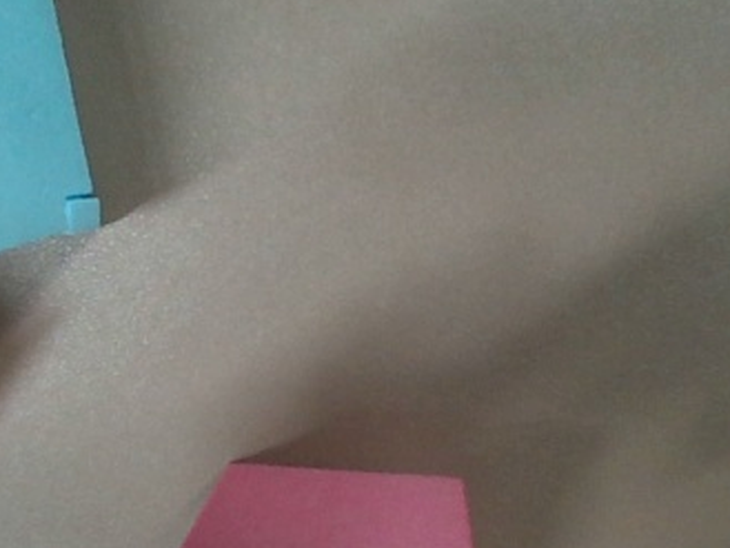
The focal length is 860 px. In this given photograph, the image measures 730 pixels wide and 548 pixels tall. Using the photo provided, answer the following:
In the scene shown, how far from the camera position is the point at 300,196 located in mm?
205

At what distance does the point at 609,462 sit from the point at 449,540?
55 mm

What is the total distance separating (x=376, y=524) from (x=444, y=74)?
103 millimetres

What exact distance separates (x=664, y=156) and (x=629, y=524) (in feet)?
0.30

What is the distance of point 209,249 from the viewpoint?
0.684 feet

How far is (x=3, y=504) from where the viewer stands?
0.22m

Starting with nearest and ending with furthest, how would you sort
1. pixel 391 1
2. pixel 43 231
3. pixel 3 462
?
pixel 43 231
pixel 391 1
pixel 3 462

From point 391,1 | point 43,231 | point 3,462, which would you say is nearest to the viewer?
point 43,231

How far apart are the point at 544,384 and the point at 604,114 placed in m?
0.07

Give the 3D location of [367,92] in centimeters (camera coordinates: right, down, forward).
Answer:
(0.1, -4.2, 20.1)

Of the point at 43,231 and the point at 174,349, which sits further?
the point at 174,349

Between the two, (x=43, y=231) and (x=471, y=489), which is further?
(x=471, y=489)

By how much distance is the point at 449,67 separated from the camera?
0.654 ft

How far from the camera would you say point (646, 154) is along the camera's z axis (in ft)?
0.66

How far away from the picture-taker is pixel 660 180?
0.660 ft

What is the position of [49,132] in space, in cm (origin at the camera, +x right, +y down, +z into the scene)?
(-6.8, -3.1, 18.6)

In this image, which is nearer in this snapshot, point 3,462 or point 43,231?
point 43,231

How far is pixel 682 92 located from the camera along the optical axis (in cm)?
19.8

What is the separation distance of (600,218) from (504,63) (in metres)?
0.04

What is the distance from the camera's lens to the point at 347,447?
0.21 m

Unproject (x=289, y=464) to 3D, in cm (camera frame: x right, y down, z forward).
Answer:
(-1.9, 4.8, 21.6)

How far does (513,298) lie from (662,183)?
0.142ft

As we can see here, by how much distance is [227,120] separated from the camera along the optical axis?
0.20m
